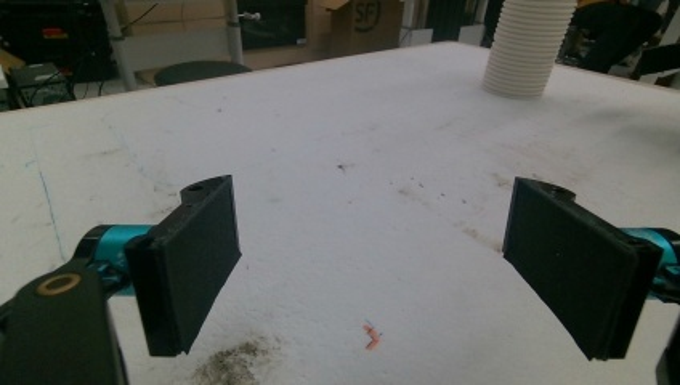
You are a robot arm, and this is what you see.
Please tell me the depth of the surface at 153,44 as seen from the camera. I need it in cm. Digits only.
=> 150.4
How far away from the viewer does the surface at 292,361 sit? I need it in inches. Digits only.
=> 5.2
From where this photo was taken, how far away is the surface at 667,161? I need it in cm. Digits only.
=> 29.4
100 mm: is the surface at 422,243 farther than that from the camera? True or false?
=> True
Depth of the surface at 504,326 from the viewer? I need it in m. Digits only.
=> 0.150
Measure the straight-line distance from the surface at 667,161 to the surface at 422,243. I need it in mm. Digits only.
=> 261
